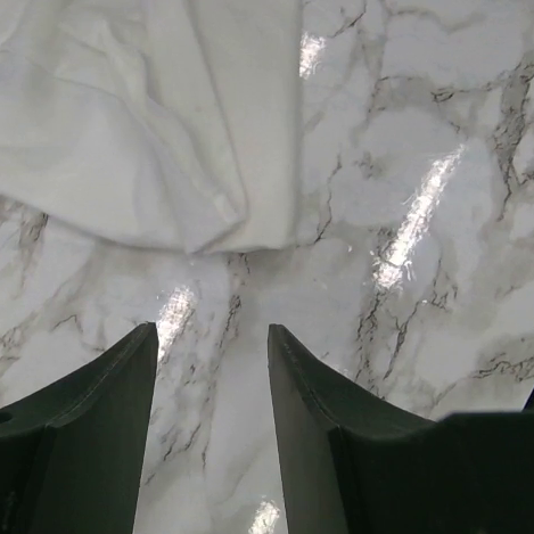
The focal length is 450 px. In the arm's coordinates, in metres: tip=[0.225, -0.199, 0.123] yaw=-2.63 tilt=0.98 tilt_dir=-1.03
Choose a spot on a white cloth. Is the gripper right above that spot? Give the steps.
White cloth: at (138, 120)
Going straight down, the gripper lands at: (226, 330)
Gap right in the picture: about -0.052 m
Gap up in the picture: about 0.123 m
Picture right, in the arm's axes = (cos(yaw), sin(yaw)) = (cos(-2.63), sin(-2.63)) = (-0.872, -0.490)
Picture up, in the arm's axes = (-sin(yaw), cos(yaw)) = (0.490, -0.872)
Move = gap right * picture right + gap up * picture up = -0.052 * (-0.872, -0.490) + 0.123 * (0.490, -0.872) = (0.106, -0.082) m
New position = tip + move = (0.225, -0.199) + (0.106, -0.082) = (0.331, -0.281) m
Distance to move = sqrt(0.106^2 + (-0.082)^2) = 0.134 m
Lined up (within 0.02 m)? 0.134 >= 0.02, so no
